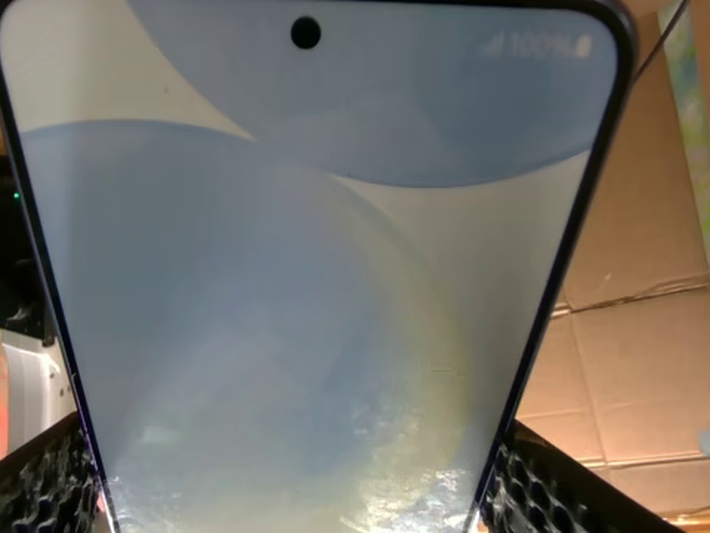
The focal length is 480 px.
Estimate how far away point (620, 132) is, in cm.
81.0
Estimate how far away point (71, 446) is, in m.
0.080
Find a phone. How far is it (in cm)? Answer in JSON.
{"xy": [308, 163], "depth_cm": 6.5}
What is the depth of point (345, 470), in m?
0.090
